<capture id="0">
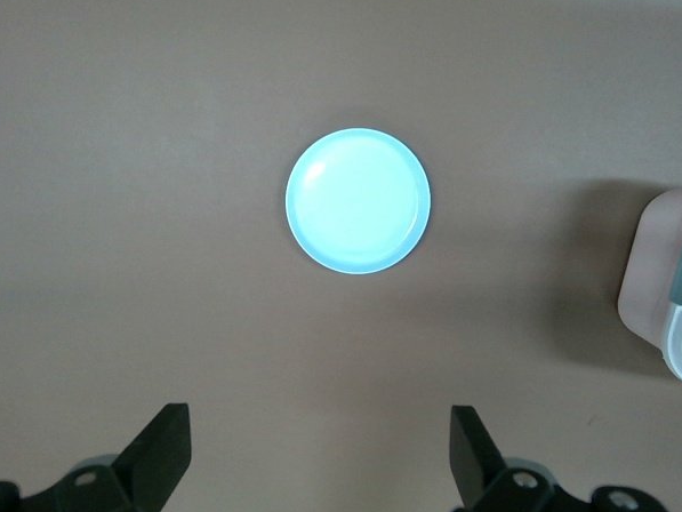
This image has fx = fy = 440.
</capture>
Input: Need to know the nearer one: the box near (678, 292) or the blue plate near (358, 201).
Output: The box
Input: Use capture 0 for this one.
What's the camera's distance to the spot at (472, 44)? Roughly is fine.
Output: 552 millimeters
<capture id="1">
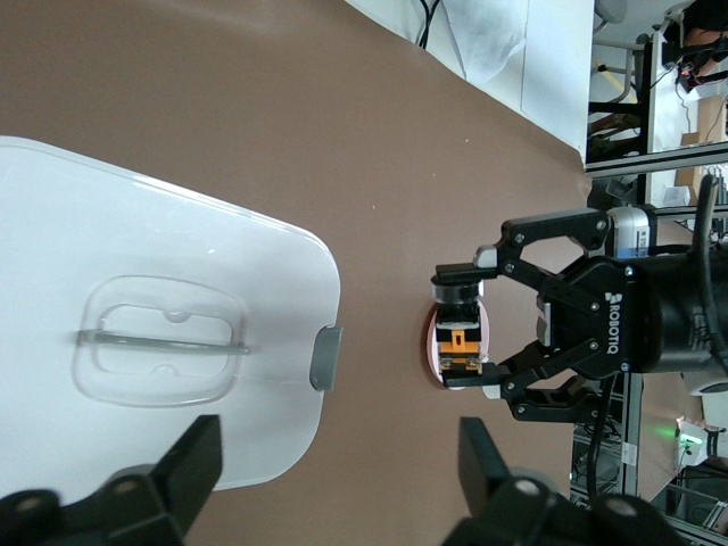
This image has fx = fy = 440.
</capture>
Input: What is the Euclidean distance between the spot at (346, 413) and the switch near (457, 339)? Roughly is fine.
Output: 434 millimeters
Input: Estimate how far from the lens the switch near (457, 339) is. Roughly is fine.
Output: 259 millimeters
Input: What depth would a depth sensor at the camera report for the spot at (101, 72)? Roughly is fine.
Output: 427 millimeters
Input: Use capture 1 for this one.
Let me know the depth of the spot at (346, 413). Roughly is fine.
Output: 651 millimeters
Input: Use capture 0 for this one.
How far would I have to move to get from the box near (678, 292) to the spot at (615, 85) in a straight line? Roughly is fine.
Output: 276 millimeters
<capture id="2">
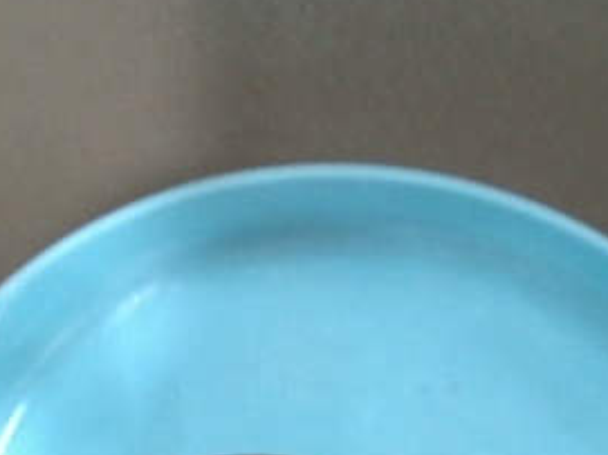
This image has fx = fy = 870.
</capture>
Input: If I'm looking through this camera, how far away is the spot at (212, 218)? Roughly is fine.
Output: 159 millimeters
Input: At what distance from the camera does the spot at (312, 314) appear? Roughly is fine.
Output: 163 millimeters
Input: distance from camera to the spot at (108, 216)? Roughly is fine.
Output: 159 millimeters
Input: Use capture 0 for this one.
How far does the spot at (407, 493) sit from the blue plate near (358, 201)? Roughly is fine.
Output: 438 millimeters
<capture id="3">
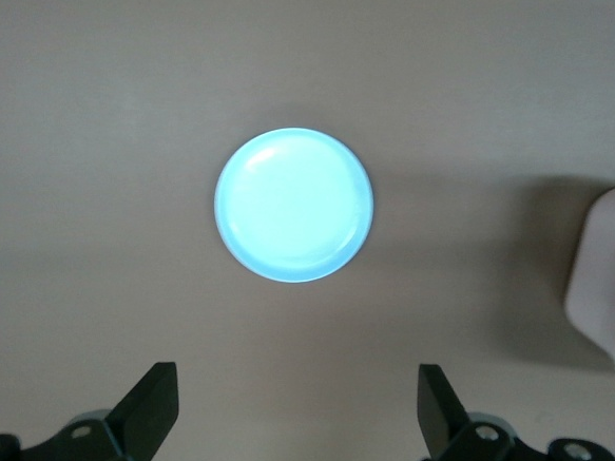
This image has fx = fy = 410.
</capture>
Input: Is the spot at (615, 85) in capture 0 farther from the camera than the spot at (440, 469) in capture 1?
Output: No
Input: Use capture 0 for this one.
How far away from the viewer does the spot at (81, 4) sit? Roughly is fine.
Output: 562 millimeters
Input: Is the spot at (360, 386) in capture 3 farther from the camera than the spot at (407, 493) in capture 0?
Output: No
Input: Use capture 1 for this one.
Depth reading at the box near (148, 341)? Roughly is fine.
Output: 319 millimeters
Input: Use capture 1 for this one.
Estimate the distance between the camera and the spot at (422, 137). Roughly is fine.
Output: 751 millimeters
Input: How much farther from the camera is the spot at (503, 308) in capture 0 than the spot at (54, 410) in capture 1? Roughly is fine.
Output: 319 millimeters
